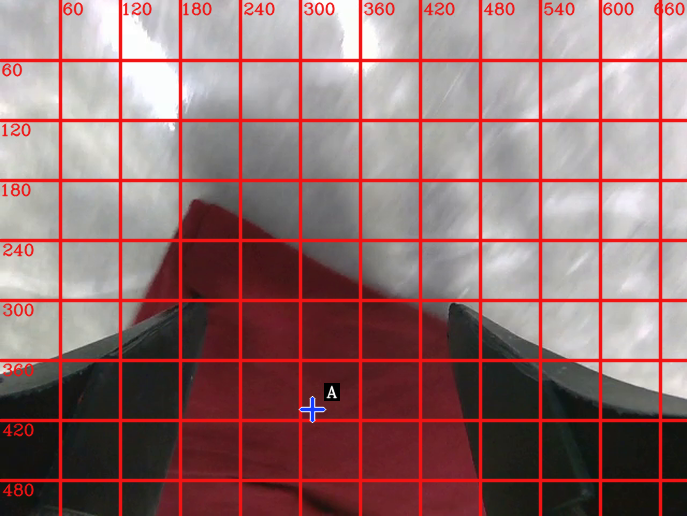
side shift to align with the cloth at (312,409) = Left: 0.7 centimeters.
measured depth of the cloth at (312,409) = 19.0 centimeters.
